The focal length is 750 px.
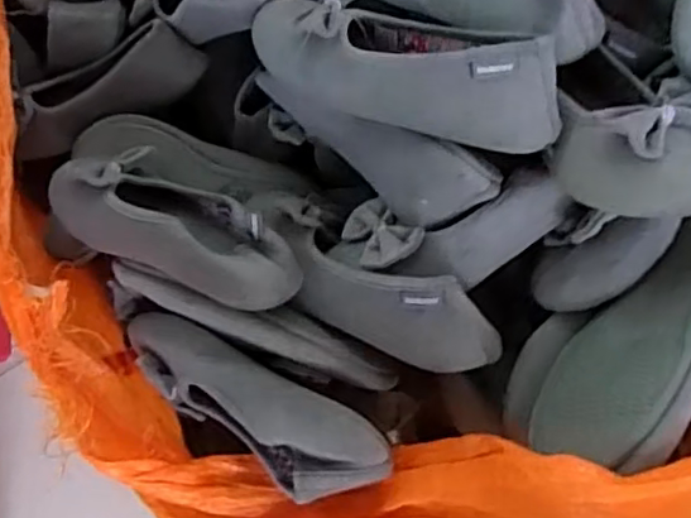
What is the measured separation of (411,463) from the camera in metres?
0.538

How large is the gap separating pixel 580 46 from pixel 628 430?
0.258 metres

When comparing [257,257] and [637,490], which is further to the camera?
[257,257]

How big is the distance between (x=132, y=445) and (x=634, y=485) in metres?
0.342

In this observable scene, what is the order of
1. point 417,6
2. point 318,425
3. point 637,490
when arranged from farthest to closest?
point 417,6 → point 318,425 → point 637,490

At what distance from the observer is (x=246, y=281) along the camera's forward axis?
53.9cm

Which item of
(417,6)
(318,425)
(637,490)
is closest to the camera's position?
(637,490)

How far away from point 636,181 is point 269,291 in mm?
249

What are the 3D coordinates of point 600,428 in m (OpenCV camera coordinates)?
(0.153, 0.102, 0.471)

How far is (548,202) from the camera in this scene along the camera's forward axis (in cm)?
54.5

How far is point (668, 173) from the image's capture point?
462 millimetres

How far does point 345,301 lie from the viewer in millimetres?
550

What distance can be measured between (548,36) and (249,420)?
13.03 inches

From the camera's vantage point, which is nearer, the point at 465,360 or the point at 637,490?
the point at 637,490

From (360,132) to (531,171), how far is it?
127 mm

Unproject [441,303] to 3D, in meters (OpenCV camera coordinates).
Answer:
(0.064, 0.030, 0.515)

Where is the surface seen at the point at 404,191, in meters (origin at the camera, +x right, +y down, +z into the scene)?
(0.043, -0.050, 0.561)

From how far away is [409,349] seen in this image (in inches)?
21.12

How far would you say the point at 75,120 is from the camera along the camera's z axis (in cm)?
69.6

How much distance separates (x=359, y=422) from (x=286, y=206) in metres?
0.175

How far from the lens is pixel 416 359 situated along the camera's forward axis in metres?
0.538

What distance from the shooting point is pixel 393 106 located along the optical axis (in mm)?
536
